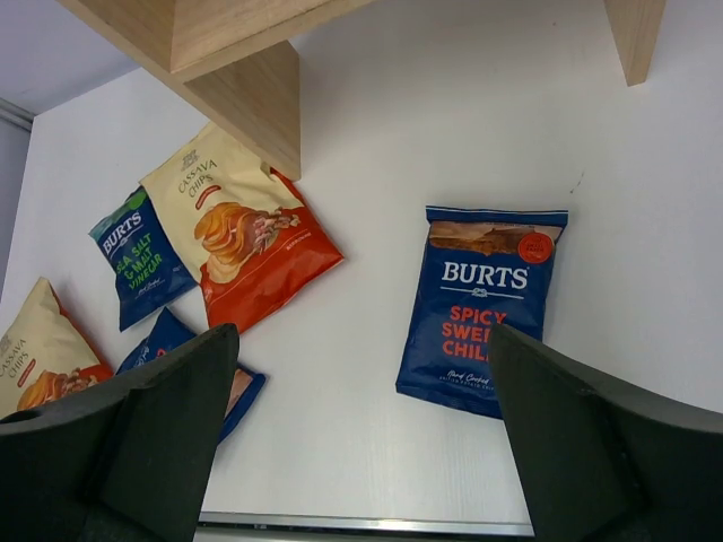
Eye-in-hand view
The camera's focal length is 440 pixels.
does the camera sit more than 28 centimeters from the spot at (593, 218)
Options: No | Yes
Yes
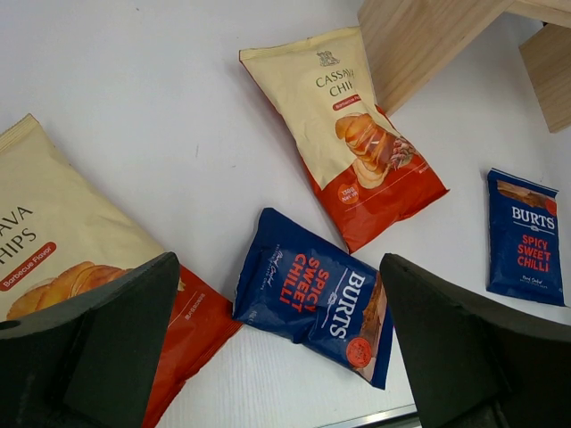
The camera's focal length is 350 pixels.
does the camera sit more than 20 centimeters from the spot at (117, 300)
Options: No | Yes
No
